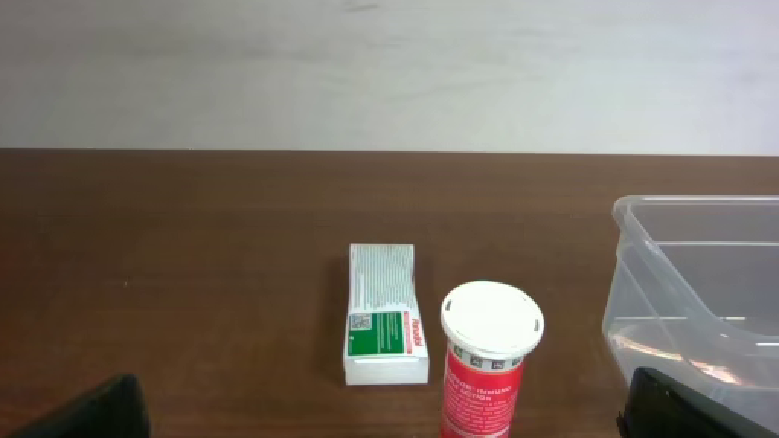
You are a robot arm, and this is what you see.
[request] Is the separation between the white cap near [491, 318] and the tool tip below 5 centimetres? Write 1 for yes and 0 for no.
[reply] 0
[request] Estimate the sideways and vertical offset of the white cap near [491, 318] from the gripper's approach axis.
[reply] right by 3.4 centimetres and down by 2.7 centimetres
